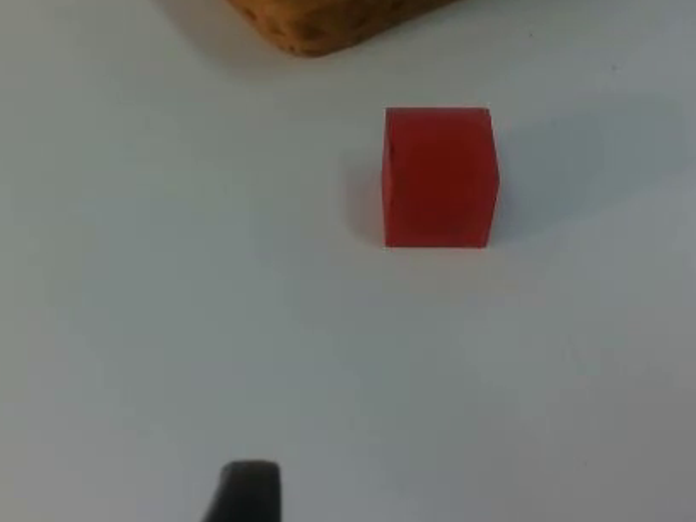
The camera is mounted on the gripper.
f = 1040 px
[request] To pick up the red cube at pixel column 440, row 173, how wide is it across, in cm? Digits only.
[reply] 5.2
